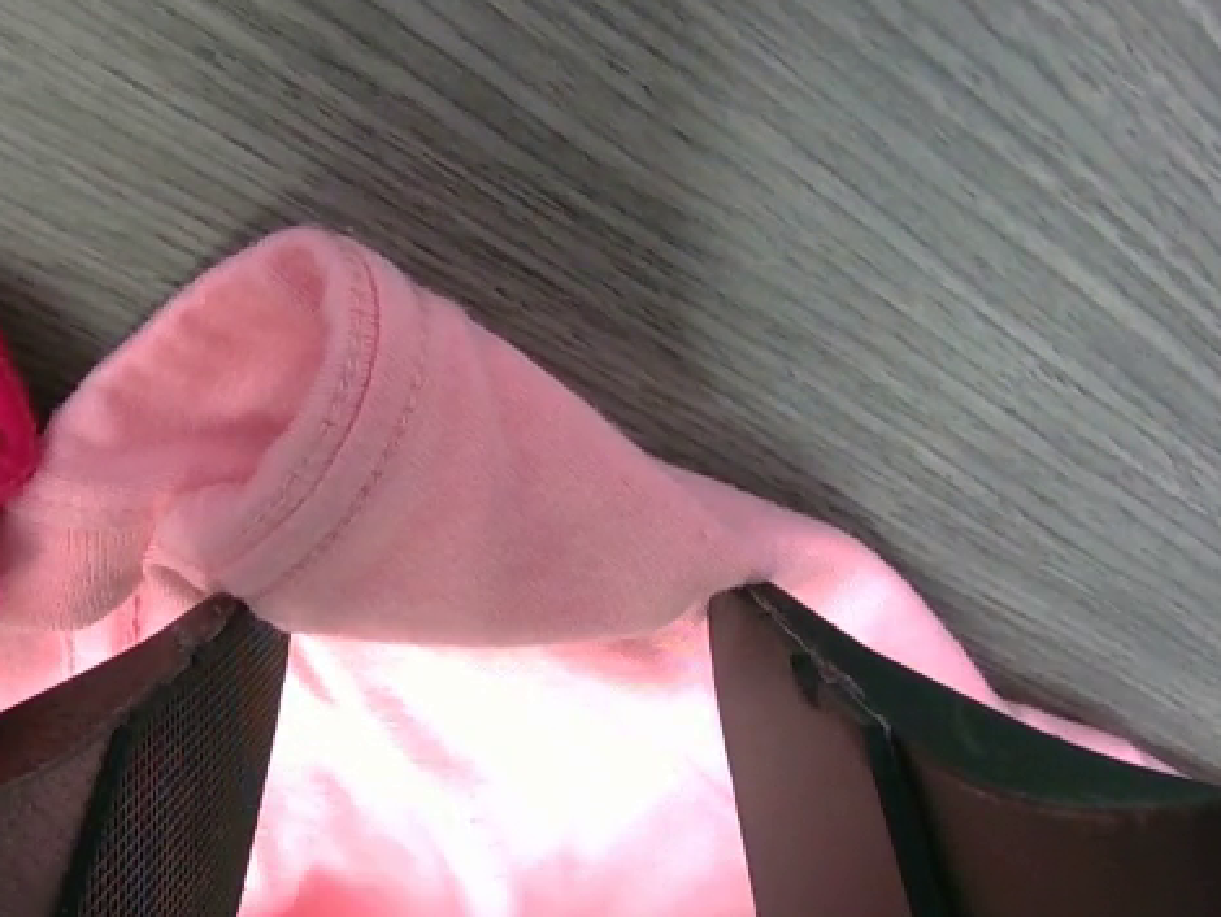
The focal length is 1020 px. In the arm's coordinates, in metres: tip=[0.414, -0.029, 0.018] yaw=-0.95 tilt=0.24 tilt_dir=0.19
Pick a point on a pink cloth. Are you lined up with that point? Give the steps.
Pink cloth: pixel (494, 884)
Spot straight below the gripper: (506, 585)
Error right in the image ≈ -0.003 m
Error up in the image ≈ -0.080 m
Image right, in the arm's axes = (cos(yaw), sin(yaw)) = (cos(-0.95), sin(-0.95)) = (0.582, -0.813)
Image up, in the arm's axes = (-sin(yaw), cos(yaw)) = (0.813, 0.582)
Move = error right × image right + error up × image up = -0.003 × (0.582, -0.813) + (-0.080) × (0.813, 0.582) = (-0.067, -0.044) m
New position = tip + move = (0.414, -0.029) + (-0.067, -0.044) = (0.347, -0.073) m
Distance to move = √((-0.067)² + (-0.044)²) = 0.080 m
Lined up (within 0.02 m)? 0.080 ≥ 0.02, so no
